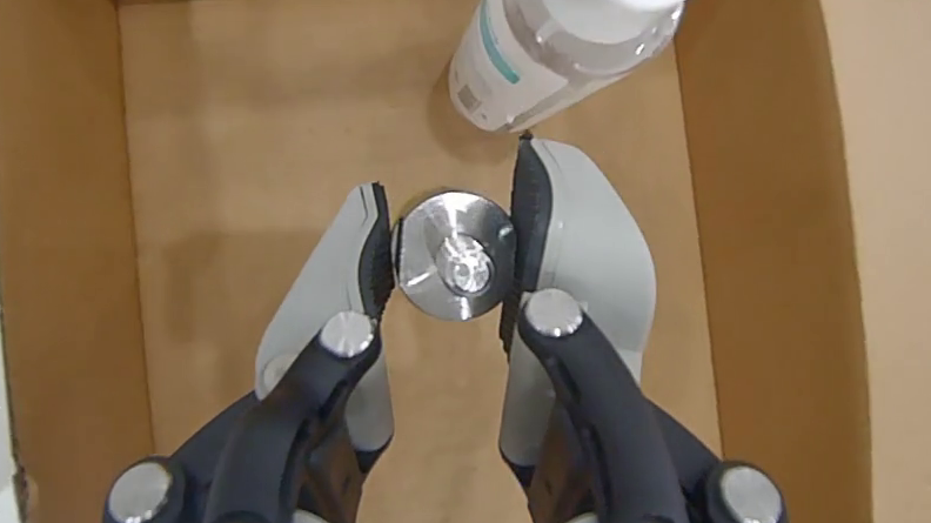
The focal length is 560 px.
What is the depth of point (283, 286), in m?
0.20
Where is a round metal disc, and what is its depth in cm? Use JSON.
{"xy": [471, 262], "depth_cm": 11.5}
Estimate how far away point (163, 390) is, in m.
0.19
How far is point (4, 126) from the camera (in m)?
0.13
